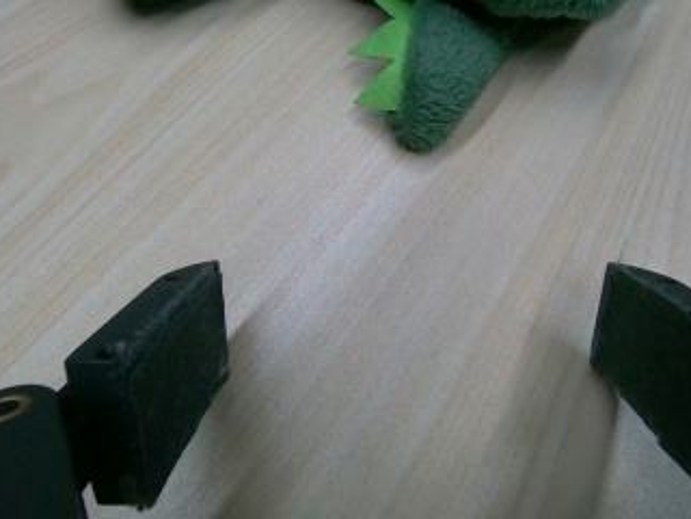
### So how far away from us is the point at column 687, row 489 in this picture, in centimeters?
Around 8.8 cm.

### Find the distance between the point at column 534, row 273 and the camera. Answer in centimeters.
Around 11.1 cm.

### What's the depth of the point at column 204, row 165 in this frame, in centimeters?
Around 13.0 cm.

